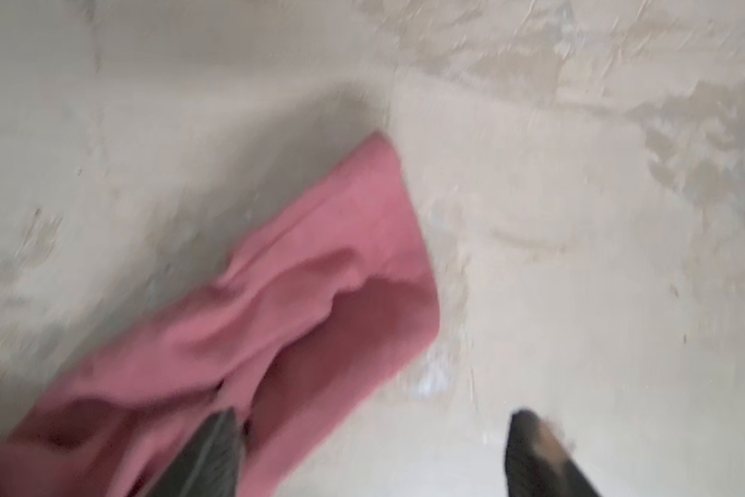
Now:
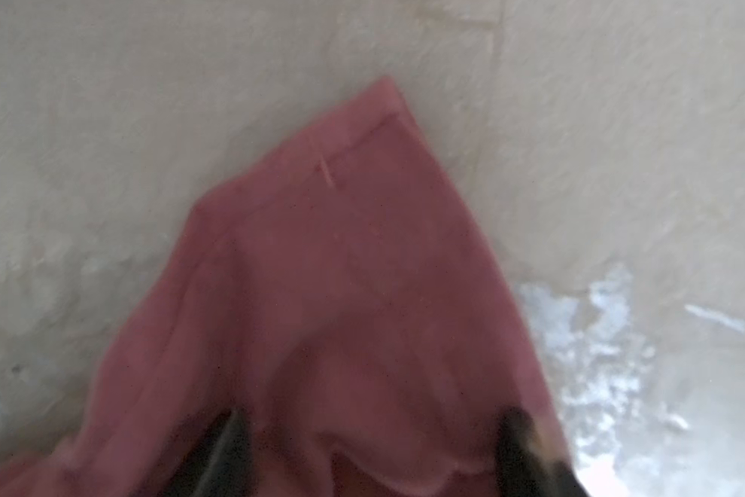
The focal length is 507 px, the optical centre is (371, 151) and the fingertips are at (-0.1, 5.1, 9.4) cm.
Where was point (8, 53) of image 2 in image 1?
[180, 120]
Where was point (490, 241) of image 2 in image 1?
[407, 191]
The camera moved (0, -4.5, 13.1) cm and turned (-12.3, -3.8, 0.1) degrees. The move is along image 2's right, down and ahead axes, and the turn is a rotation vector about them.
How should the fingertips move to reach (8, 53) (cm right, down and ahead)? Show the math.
Match in image 1: (180, 120)
Lens distortion: small
Corrected for the turn = (180, 120) rotated by (12.3, 3.8, -0.1) degrees = (211, 10)
Parallax in x = 211 - 8 = 203 px
Pixels from centre = 211 - 371 = -160 px
Depth = (focal length * move right - pixels from centre * move ahead) / parallax = (507 * 0 - (-160) * 13.1) / 203 = (0 - (-2096)) / 203 = 2096 / 203 = 10.3 cm
Right of the camera = (x - centre x) * depth / focal length = (8 - 371) * 10.3 / 507 = -7.4 cm
Down from the camera = (y - centre y) * depth / focal length = (53 - 151) * 10.3 / 507 = -2.0 cm
Offset = (right, down, depth) - fingertips = (-7.4, -2.0, 10.3) - (-0.1, 5.1, 9.4) = (-7.3, -7.1, 0.9) cm
If I closed now, would that point be between the fingertips? no
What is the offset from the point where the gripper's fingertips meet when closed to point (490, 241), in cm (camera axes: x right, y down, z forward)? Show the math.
Match in image 1: (407, 191)
Lens distortion: small
Corrected for the turn = (407, 191) rotated by (12.3, 3.8, -0.1) degrees = (441, 81)
Parallax in y = 81 - 241 = -160 px
Pixels from centre = 81 - 151 = -70 px
Depth = (focal length * move down - pixels from centre * move ahead) / parallax = (507 * (-4.5) - (-70) * 13.1) / (-160) = (-2281.5 - (-917)) / (-160) = -1364.5 / (-160) = 8.5 cm
Right of the camera = (x - centre x) * depth / focal length = (490 - 371) * 8.5 / 507 = 2.0 cm
Down from the camera = (y - centre y) * depth / focal length = (241 - 151) * 8.5 / 507 = 1.5 cm
Offset = (right, down, depth) - fingertips = (2.0, 1.5, 8.5) - (-0.1, 5.1, 9.4) = (2.1, -3.6, -0.9) cm
If I closed now, would that point be between the fingertips? no
